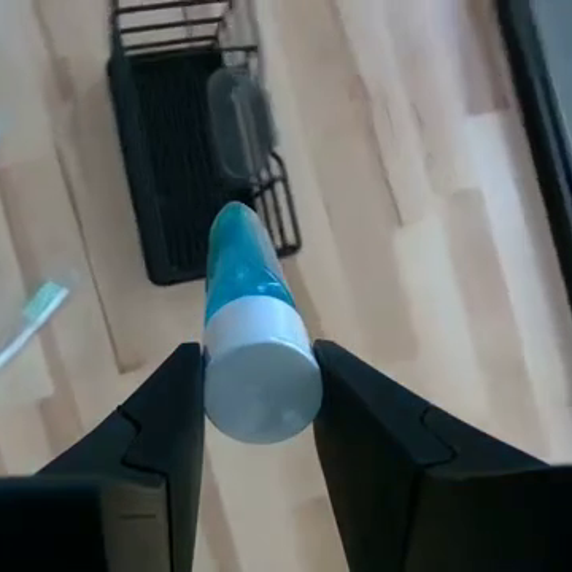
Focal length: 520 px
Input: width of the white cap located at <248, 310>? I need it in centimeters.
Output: 2.0 cm
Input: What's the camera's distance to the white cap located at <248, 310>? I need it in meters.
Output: 0.101 m
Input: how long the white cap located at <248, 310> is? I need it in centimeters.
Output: 2.8 cm
